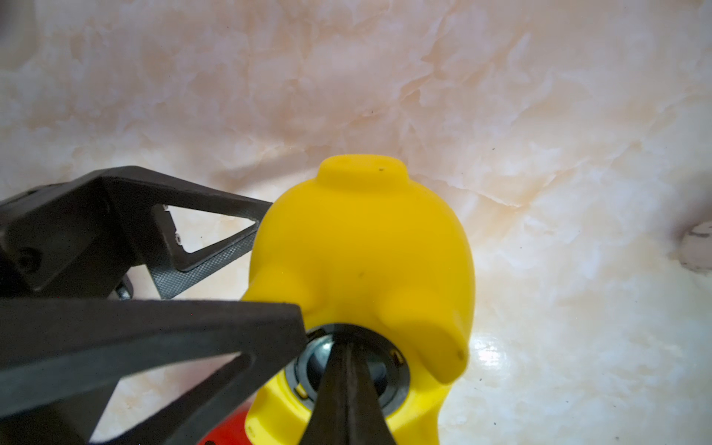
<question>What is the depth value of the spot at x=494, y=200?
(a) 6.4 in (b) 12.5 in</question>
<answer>(a)</answer>
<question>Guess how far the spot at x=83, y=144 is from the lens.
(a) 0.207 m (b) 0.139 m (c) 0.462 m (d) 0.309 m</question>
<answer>(a)</answer>
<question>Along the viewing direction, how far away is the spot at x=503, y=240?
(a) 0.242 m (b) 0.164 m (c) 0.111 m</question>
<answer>(b)</answer>
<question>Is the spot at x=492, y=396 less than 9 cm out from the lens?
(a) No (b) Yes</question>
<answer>(a)</answer>
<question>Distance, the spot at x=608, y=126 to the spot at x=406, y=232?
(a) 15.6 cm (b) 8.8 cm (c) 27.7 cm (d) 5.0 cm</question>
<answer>(a)</answer>
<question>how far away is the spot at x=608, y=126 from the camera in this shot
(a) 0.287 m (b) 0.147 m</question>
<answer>(b)</answer>
